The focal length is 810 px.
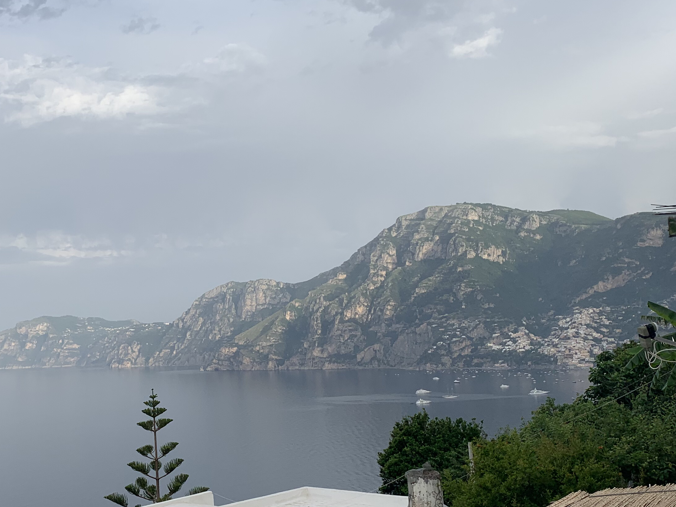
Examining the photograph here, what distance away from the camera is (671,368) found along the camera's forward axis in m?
29.2

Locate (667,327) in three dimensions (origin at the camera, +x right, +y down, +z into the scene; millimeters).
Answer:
(15647, 3672, 41433)

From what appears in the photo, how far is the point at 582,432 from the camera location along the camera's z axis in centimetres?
1807

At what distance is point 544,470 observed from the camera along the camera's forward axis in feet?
47.0

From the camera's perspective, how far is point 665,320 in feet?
75.2

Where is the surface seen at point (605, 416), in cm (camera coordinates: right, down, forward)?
(697, 436, 2240)

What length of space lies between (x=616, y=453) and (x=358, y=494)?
7.95 metres

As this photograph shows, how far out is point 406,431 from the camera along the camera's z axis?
35.7 metres

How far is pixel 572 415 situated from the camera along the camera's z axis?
72.8ft

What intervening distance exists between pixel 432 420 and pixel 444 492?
21.6 metres

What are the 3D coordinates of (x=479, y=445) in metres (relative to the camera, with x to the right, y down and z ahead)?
(2.69, 3.74, 16.02)

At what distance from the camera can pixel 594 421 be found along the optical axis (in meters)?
21.7

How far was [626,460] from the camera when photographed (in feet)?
54.8

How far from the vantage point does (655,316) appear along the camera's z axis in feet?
84.2

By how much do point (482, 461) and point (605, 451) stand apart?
328 centimetres
